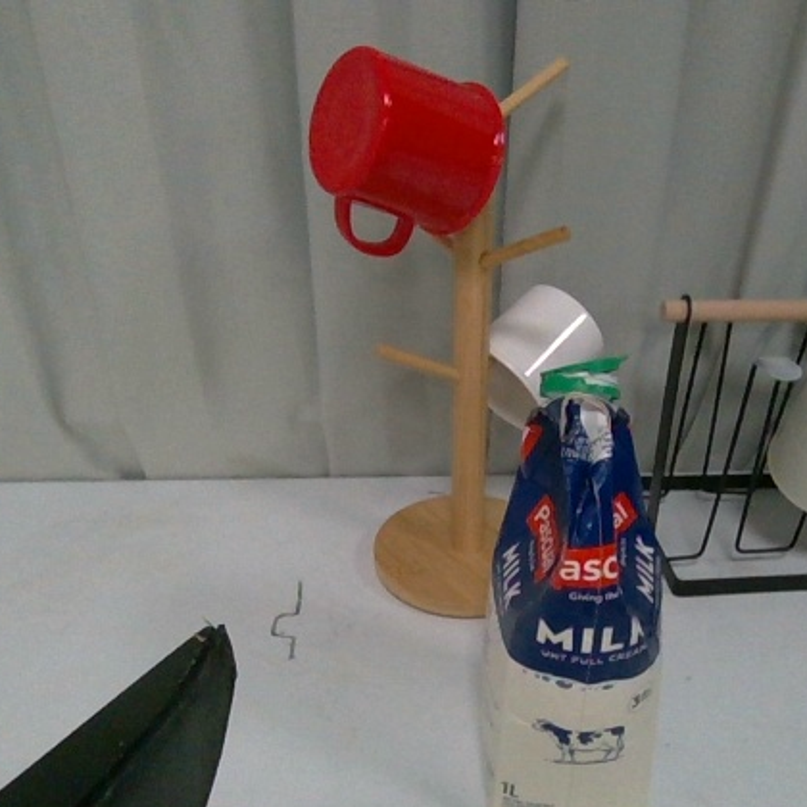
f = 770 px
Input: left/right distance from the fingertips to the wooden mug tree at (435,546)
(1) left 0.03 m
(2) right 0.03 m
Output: 1
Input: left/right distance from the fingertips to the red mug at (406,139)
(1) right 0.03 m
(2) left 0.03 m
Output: 2
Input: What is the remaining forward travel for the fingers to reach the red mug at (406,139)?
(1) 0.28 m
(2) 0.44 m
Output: 1
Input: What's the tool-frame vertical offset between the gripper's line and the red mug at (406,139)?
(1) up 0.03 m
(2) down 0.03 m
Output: 1
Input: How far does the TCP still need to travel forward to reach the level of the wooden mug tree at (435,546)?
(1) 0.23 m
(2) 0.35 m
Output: 2
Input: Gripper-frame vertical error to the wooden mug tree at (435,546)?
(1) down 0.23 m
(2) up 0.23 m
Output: 1
